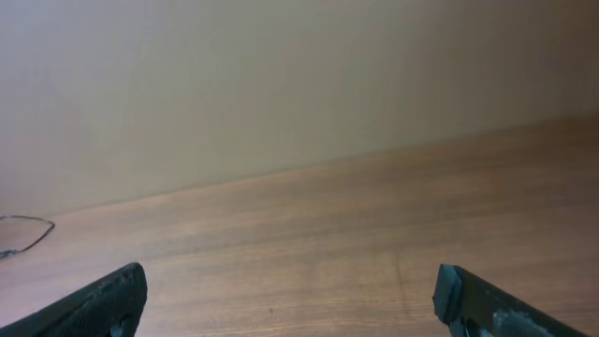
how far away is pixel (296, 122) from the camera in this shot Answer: roughly 61 cm
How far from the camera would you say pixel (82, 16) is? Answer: roughly 54 cm
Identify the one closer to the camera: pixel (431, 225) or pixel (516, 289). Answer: pixel (516, 289)
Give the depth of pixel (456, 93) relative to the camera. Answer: roughly 57 cm
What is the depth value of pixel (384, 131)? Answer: roughly 61 cm
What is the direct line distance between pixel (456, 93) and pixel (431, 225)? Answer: roughly 30 cm
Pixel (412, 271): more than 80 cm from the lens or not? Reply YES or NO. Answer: NO
